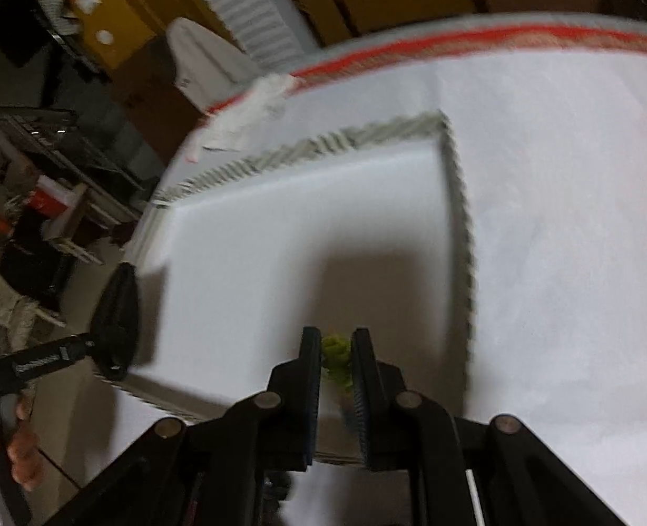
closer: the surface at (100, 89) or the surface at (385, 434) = surface at (385, 434)
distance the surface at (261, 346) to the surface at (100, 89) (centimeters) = 356.7
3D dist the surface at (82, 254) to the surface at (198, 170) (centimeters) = 273.6
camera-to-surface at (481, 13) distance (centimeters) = 53.6
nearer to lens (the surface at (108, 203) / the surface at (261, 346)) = surface at (261, 346)
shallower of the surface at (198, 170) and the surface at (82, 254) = surface at (198, 170)
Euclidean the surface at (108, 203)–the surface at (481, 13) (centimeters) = 254.1
